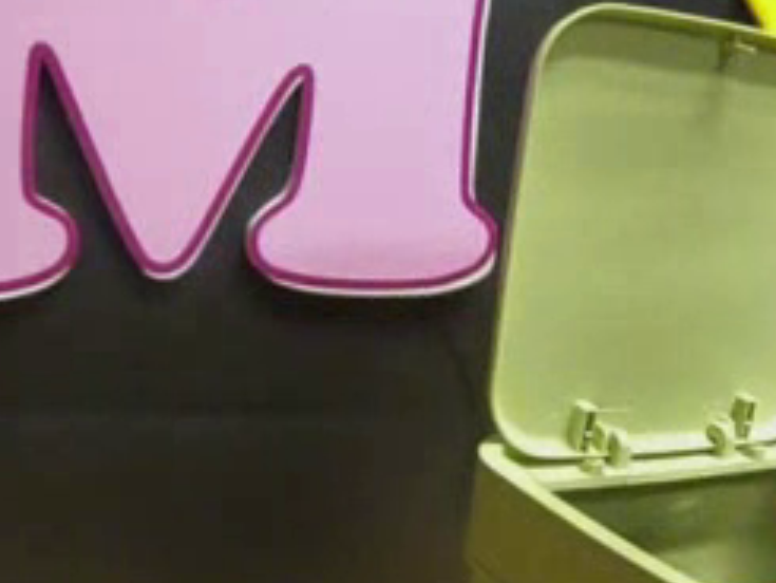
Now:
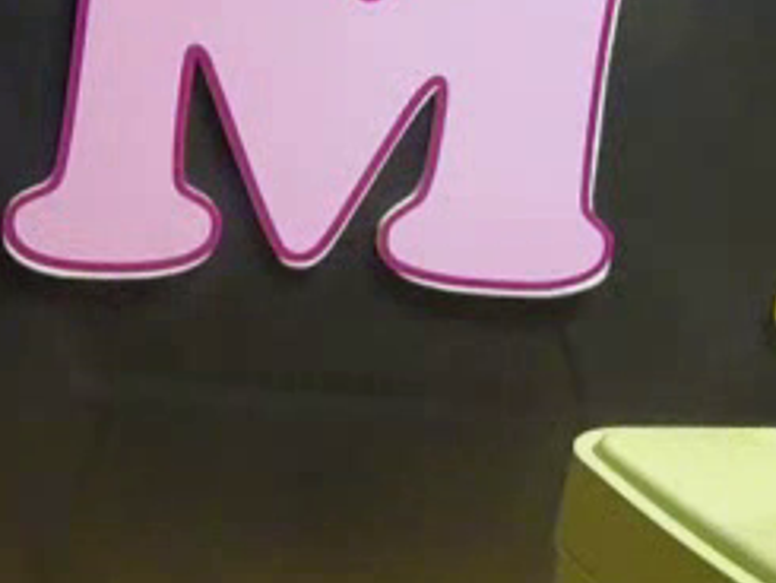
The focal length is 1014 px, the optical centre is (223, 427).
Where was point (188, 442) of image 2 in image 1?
[57, 472]
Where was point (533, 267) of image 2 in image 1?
[414, 264]
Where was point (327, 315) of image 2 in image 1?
[196, 329]
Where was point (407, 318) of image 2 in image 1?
[281, 327]
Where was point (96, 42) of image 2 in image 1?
out of view
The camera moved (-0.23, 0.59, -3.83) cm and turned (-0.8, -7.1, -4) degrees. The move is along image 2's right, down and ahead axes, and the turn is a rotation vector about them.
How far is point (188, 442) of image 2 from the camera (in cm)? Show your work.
In image 1: (57, 472)
Lens distortion: small
Without the rotation = (57, 472) rotated by (0.8, 7.1, 4) degrees = (182, 450)
Shift in y = 450 - 442 = 8 px, too small to triangulate
Estimated depth ~ 58.8 cm
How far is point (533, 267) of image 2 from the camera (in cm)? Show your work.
In image 1: (414, 264)
Lens distortion: too large to triangulate
Estimated depth ~ 56.1 cm
